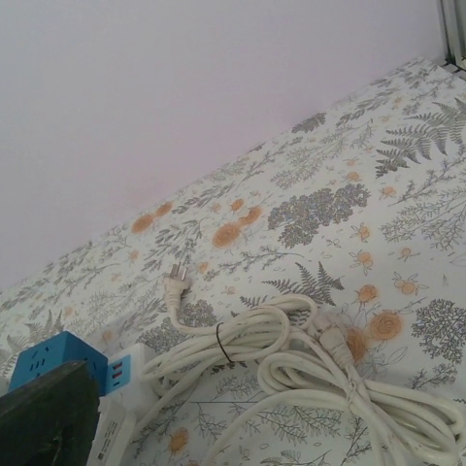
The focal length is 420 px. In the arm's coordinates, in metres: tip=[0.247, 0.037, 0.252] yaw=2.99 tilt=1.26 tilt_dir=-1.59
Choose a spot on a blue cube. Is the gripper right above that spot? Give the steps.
Blue cube: at (64, 349)
Spot straight below the gripper: below the picture
Gap right in the picture ≈ -0.298 m
Gap up in the picture ≈ 0.154 m
Picture right, in the arm's axes = (cos(yaw), sin(yaw)) = (cos(2.99), sin(2.99)) = (-0.989, 0.151)
Picture up, in the arm's axes = (-sin(yaw), cos(yaw)) = (-0.151, -0.989)
Move = gap right × picture right + gap up × picture up = -0.298 × (-0.989, 0.151) + 0.154 × (-0.151, -0.989) = (0.271, -0.197) m
Target = tip + move = (0.247, 0.037) + (0.271, -0.197) = (0.518, -0.160) m
Length of the move = √(0.271² + (-0.197)²) = 0.335 m
Lined up (within 0.02 m)? 0.335 ≥ 0.02, so no
